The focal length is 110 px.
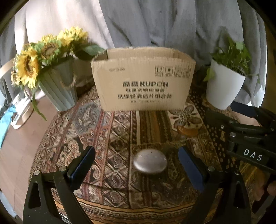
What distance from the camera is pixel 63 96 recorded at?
0.270m

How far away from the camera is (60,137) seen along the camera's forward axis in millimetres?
229

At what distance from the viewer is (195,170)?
2.69 inches

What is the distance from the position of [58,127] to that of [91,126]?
0.395 feet

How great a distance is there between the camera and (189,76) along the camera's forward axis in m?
0.204

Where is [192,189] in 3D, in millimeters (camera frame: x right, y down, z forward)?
(103, 133, 141)

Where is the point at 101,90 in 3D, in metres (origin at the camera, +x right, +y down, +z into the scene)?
(-0.083, -0.062, 0.237)

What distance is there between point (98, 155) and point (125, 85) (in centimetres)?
16.2

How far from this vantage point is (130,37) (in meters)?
0.285

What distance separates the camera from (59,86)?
23.6 centimetres

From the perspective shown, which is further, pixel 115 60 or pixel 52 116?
pixel 52 116

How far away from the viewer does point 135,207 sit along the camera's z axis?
128 mm

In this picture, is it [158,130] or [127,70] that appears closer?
[127,70]

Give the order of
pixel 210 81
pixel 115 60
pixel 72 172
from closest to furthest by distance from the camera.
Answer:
pixel 72 172 → pixel 115 60 → pixel 210 81

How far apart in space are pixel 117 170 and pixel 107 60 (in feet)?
0.697

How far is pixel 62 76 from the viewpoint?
0.229m

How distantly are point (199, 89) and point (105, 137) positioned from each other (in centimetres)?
38.6
